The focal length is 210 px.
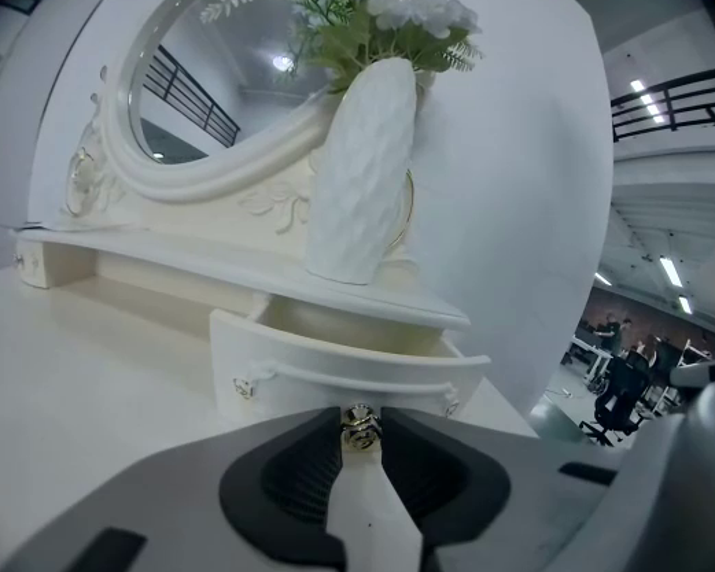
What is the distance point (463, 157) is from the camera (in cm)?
28.5

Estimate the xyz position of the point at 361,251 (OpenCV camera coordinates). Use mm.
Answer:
(3, -26, 159)

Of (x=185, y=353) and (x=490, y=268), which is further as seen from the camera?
(x=490, y=268)

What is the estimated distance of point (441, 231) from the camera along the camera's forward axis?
12.06 inches

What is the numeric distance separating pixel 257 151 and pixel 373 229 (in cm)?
18.7

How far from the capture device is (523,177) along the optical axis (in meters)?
0.294

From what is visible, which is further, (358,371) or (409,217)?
(409,217)

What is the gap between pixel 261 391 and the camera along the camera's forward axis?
100 mm

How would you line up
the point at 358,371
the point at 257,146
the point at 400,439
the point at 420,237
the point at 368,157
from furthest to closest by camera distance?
the point at 420,237
the point at 257,146
the point at 368,157
the point at 358,371
the point at 400,439

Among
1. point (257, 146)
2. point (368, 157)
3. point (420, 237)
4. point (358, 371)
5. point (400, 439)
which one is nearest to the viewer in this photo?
point (400, 439)

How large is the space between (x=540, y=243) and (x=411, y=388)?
15.99 inches

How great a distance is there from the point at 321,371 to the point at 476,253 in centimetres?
32.3

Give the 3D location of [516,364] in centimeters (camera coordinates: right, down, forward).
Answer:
(34.8, 16.3, 36.5)

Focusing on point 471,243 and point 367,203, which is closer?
point 367,203

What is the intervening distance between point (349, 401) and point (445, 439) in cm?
5.4

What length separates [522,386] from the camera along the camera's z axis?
378 mm

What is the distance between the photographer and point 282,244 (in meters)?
0.253

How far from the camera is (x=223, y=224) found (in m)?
0.242

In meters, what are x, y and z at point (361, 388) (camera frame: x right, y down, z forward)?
(0.002, 0.053, 0.099)

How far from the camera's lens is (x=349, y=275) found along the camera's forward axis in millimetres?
162

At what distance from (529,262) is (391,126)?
1.171 ft

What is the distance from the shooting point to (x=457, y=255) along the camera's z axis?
31.6 cm

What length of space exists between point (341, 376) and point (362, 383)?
0.012 metres
